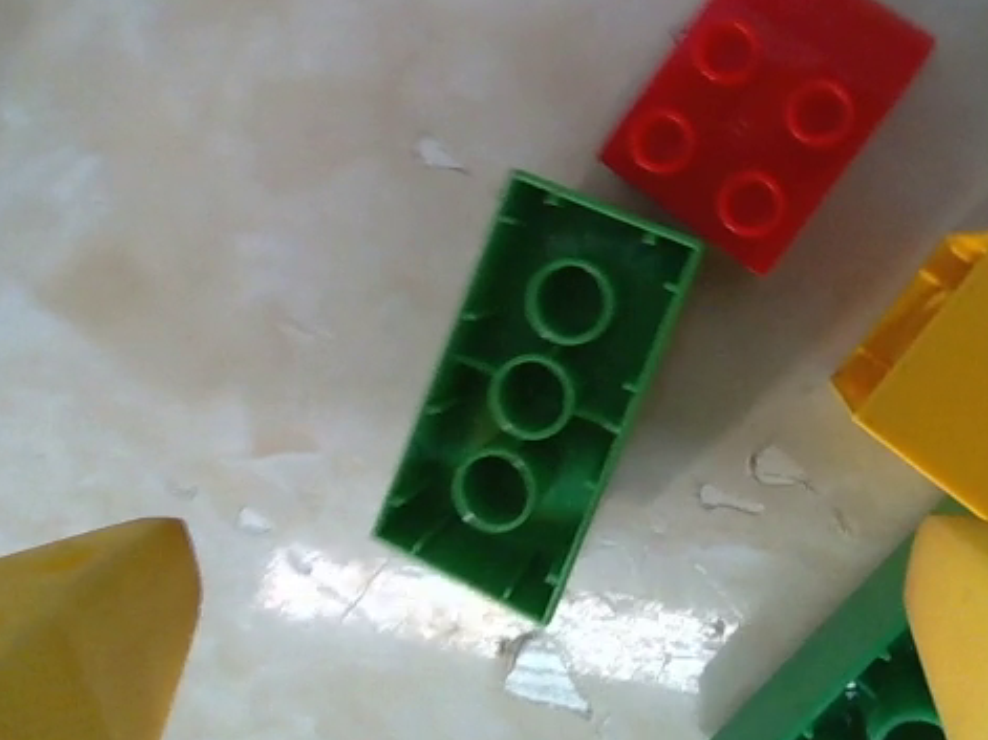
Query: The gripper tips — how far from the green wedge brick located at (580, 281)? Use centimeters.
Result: 4.8 centimeters
